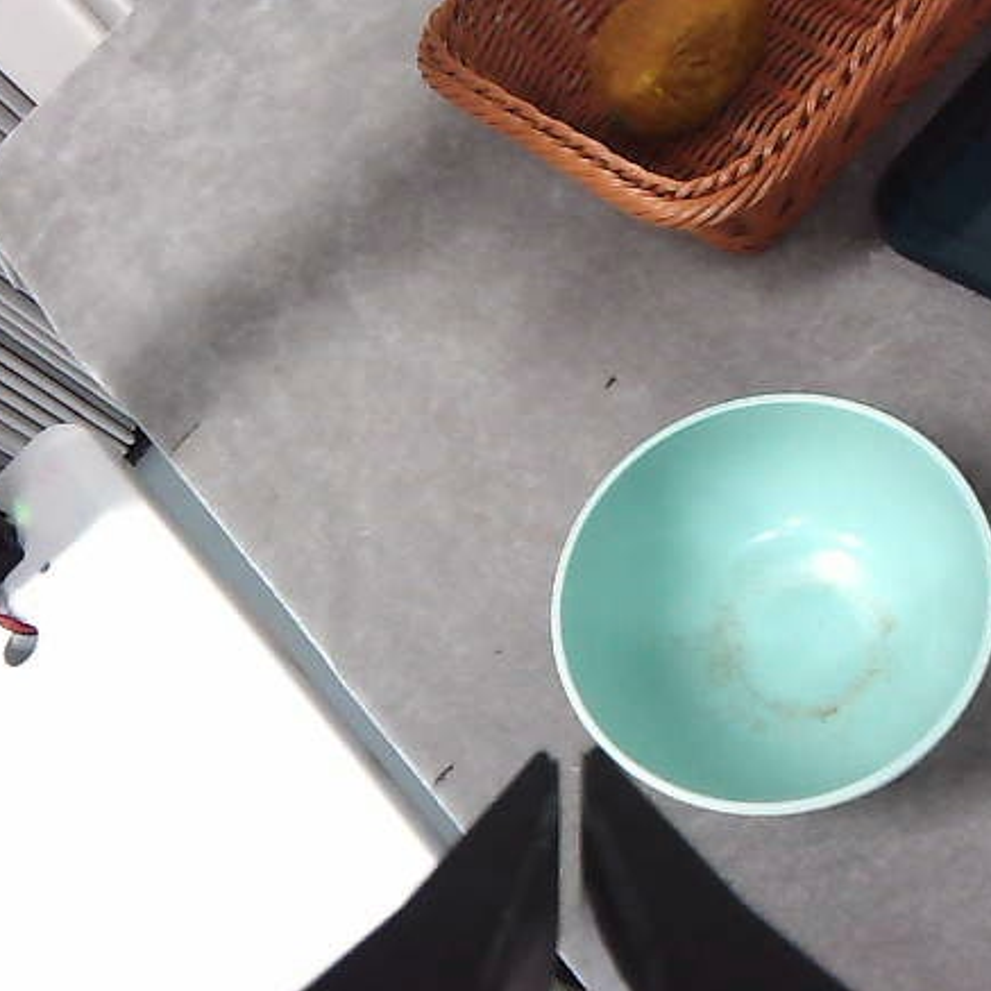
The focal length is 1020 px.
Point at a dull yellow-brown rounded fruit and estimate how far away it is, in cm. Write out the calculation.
Position in the image: (670, 60)
Opposite edges: (590, 68), (756, 68)
Span in pixels = 756 - 590 = 166 px
Physical span ~ 6.4 cm
Depth = focal length * physical span / span in pixels = 1020 * 6.4 / 166 = 39.3 cm
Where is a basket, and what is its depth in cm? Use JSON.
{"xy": [735, 180], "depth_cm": 32.6}
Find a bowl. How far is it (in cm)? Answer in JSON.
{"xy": [776, 593], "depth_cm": 32.8}
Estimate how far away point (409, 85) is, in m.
0.52
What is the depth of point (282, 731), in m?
0.39
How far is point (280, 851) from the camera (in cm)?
36.3
